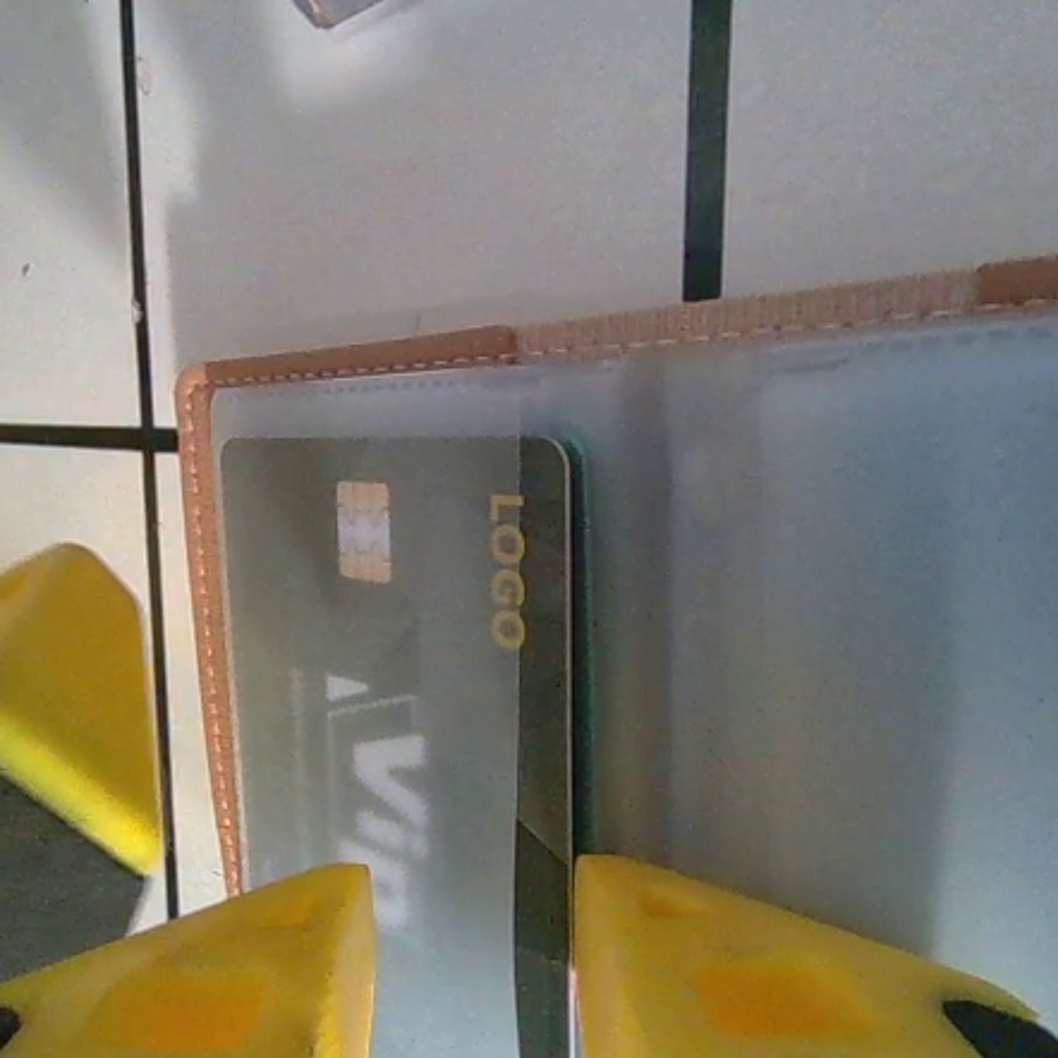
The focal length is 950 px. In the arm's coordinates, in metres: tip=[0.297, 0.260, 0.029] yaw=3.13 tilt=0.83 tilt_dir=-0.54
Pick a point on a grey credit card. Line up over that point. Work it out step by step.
Grey credit card: pixel (400, 647)
Going straight down, the gripper lands at: (529, 880)
Offset right in the picture ≈ -0.017 m
Offset up in the picture ≈ 0.023 m
Picture right, in the arm's axes = (cos(yaw), sin(yaw)) = (cos(3.13), sin(3.13)) = (-1.000, 0.012)
Picture up, in the arm's axes = (-sin(yaw), cos(yaw)) = (-0.012, -1.000)
Move = offset right * picture right + offset up * picture up = -0.017 * (-1.000, 0.012) + 0.023 * (-0.012, -1.000) = (0.017, -0.023) m
Goal = tip + move = (0.297, 0.260) + (0.017, -0.023) = (0.314, 0.237) m
Length of the move = sqrt(0.017^2 + (-0.023)^2) = 0.029 m
Lined up before moving (within 0.02 m)? 0.029 >= 0.02, so no
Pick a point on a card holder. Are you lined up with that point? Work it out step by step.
Card holder: pixel (834, 599)
Going straight down, the gripper lands at: (529, 880)
Offset right in the picture ≈ 0.032 m
Offset up in the picture ≈ 0.031 m
Picture right, in the arm's axes = (cos(yaw), sin(yaw)) = (cos(3.13), sin(3.13)) = (-1.000, 0.012)
Picture up, in the arm's axes = (-sin(yaw), cos(yaw)) = (-0.012, -1.000)
Move = offset right * picture right + offset up * picture up = 0.032 * (-1.000, 0.012) + 0.031 * (-0.012, -1.000) = (-0.032, -0.031) m
Goal = tip + move = (0.297, 0.260) + (-0.032, -0.031) = (0.265, 0.229) m
Length of the move = sqrt((-0.032)^2 + (-0.031)^2) = 0.045 m
Lined up (within 0.02 m)? 0.045 >= 0.02, so no
